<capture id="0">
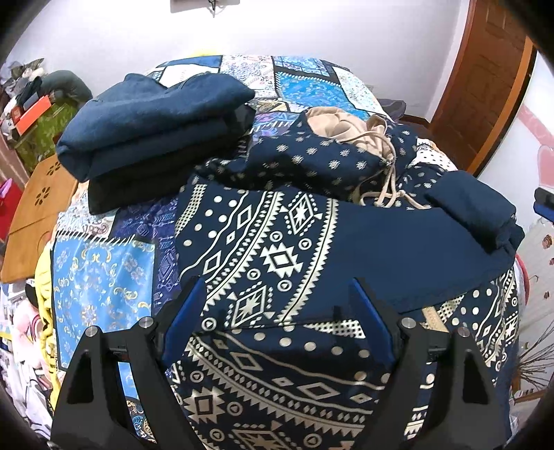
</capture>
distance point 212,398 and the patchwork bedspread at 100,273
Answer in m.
Approx. 0.199 metres
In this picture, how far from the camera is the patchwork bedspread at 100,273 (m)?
Approx. 0.192 metres
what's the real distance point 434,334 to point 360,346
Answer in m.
Approx. 0.081 metres
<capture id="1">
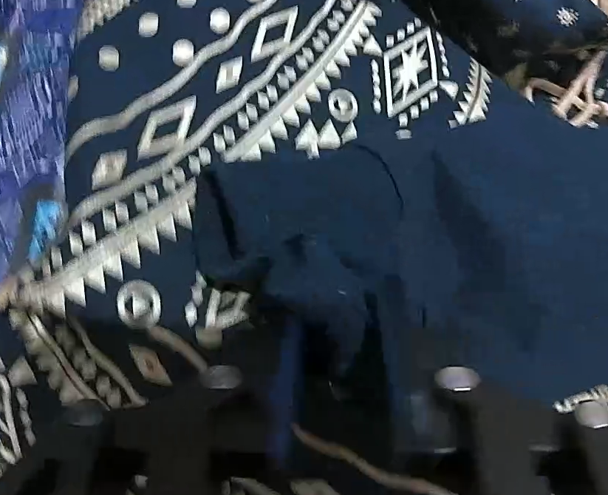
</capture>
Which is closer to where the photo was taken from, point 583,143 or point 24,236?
Point 24,236
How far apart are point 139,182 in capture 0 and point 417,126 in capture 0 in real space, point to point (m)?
Approx. 2.271 metres
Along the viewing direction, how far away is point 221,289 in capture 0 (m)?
Approx. 0.174 metres
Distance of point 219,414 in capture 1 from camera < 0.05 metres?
Nope
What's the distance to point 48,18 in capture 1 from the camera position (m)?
Approx. 0.171 metres
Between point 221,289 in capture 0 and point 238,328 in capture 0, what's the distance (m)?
Approx. 0.038 metres
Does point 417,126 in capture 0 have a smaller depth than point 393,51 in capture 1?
Nope
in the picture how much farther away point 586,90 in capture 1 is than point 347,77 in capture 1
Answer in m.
Approx. 0.065 metres
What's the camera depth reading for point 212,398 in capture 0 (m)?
Approx. 0.115 metres
